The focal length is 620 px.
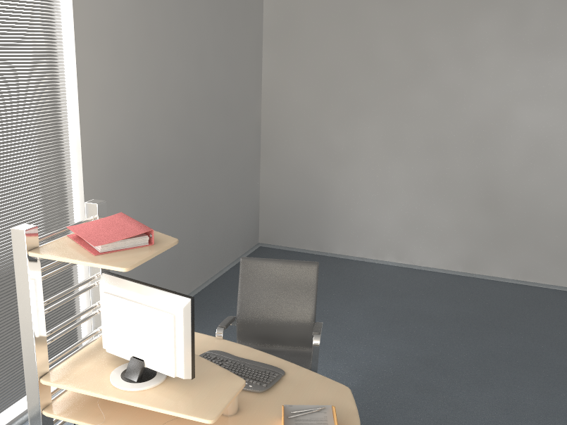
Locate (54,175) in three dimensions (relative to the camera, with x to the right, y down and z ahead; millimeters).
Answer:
(-1463, -236, 4071)

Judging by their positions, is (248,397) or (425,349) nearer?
(248,397)

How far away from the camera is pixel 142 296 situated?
269cm

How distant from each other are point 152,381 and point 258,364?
0.64 metres

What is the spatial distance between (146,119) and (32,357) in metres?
2.52

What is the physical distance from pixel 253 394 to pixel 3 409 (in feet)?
6.12

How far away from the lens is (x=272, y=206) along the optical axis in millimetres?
7229

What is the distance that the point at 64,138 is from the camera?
4.12 m

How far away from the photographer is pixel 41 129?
392cm

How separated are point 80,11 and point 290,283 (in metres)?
2.17

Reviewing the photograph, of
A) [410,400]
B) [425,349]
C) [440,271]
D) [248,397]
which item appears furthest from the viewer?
[440,271]

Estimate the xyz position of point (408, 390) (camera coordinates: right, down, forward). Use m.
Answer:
(0.88, 1.26, 4.37)

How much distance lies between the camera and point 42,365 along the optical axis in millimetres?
2768

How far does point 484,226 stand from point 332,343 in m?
2.37

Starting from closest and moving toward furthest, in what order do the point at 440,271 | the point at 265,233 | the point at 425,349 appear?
the point at 425,349, the point at 440,271, the point at 265,233

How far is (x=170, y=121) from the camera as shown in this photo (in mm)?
5201

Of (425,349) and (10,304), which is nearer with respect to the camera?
(10,304)

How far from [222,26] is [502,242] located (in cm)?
354

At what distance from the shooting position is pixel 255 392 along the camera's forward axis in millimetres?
2957

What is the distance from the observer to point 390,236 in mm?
6812

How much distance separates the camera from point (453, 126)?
6.30 m

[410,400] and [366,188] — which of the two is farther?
[366,188]

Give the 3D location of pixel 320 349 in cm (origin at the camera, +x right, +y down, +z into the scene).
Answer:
(30, 109, 494)
